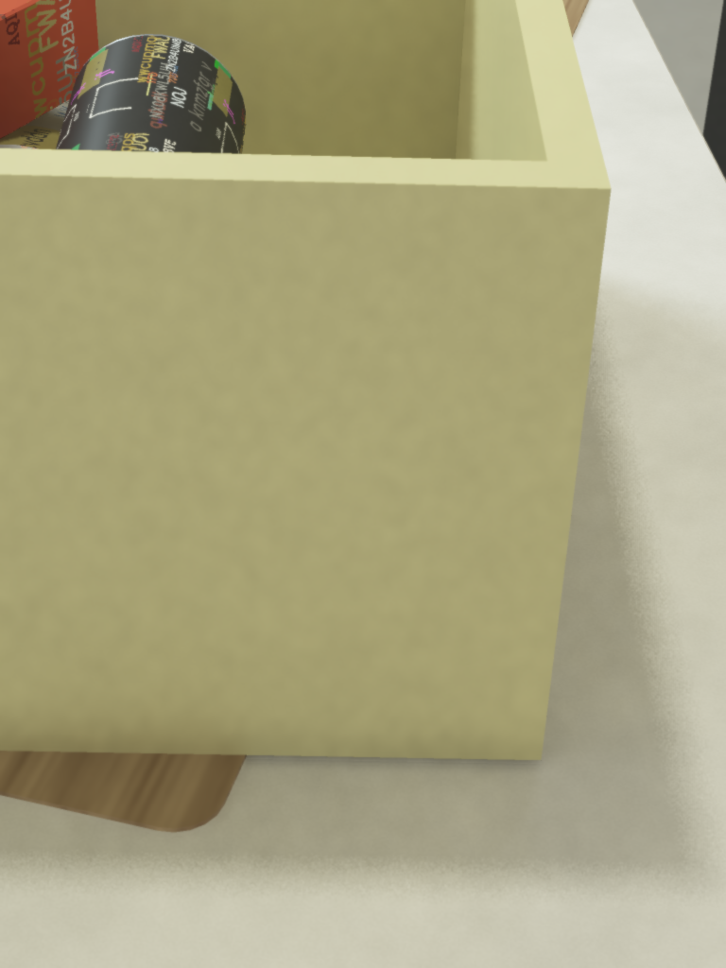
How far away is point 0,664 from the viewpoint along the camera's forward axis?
17.54 inches

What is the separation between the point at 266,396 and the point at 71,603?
0.080 meters

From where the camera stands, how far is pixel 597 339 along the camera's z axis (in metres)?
0.646

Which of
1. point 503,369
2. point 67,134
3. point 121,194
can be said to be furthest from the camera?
point 67,134

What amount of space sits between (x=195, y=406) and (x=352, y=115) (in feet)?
0.969

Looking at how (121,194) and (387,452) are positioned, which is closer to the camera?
(121,194)

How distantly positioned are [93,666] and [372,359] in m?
0.118

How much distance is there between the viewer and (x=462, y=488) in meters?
0.412

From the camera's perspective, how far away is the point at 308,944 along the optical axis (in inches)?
16.39

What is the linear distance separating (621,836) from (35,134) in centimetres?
27.9

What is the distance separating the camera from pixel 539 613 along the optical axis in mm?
436

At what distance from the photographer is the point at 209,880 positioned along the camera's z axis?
0.432 meters

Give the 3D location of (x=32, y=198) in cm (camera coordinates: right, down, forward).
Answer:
(-7.0, -6.1, 36.7)

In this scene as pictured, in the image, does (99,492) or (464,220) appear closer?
(464,220)

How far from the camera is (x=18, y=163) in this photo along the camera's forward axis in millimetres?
368

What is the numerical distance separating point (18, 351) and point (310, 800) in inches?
5.71

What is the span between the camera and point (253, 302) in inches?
15.04

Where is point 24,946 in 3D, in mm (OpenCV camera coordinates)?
(-81, 111, 414)

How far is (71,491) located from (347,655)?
0.084 m

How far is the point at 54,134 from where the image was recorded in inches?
21.55

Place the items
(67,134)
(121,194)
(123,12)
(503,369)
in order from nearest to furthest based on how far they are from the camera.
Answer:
(121,194)
(503,369)
(67,134)
(123,12)

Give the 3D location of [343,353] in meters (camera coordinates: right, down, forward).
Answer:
(-0.004, -0.030, 0.390)
